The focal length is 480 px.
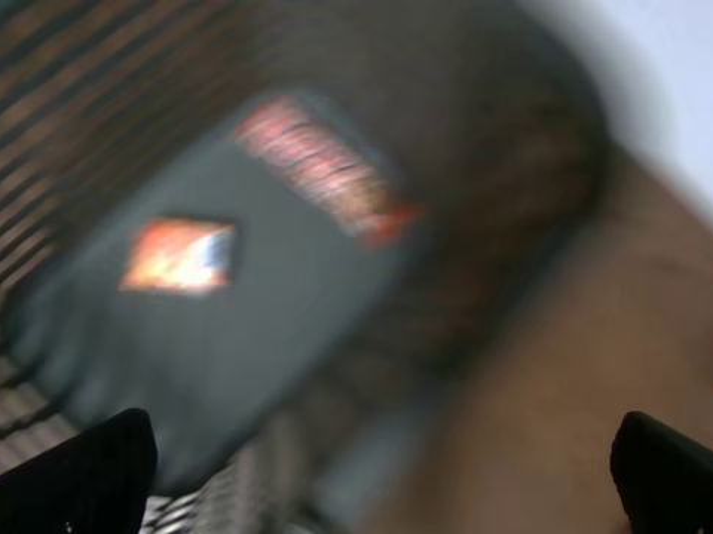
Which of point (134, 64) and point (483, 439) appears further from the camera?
point (483, 439)

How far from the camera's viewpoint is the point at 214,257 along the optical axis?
1.462ft

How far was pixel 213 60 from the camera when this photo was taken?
0.37m

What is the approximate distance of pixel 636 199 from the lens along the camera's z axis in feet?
1.78

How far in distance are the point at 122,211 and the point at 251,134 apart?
5.25 inches

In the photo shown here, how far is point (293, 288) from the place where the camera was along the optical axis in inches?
17.71

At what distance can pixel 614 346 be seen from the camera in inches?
20.20

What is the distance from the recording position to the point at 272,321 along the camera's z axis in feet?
1.46

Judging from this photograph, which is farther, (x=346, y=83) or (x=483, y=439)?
(x=483, y=439)

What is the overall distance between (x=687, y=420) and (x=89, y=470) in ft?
1.99

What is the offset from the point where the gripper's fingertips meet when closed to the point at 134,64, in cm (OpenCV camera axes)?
(-14.8, -16.6, 22.4)

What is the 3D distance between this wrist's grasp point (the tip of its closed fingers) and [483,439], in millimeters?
432

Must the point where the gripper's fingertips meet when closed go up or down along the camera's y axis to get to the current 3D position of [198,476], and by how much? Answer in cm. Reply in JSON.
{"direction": "down", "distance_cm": 14.4}

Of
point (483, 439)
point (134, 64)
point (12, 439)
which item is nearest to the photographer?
point (134, 64)

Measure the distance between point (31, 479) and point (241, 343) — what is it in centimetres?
37.6

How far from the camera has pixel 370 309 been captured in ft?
1.49

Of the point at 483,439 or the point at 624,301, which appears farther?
the point at 624,301

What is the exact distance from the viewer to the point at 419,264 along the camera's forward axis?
0.47 metres

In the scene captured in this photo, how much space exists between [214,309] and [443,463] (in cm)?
26.8

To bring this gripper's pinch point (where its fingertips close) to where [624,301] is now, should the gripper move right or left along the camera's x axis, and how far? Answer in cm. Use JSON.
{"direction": "right", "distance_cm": 29.6}

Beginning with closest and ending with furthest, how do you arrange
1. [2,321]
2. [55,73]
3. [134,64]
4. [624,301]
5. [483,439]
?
[55,73]
[134,64]
[2,321]
[483,439]
[624,301]

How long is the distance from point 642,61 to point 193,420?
560mm

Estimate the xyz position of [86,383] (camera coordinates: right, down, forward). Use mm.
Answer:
(-231, 100, 423)

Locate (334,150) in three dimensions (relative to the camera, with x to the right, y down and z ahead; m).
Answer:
(-0.020, -0.112, 0.465)

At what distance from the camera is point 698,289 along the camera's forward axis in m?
0.53

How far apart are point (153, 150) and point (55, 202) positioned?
0.08 metres

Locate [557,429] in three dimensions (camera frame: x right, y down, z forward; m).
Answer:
(0.210, 0.170, 0.493)
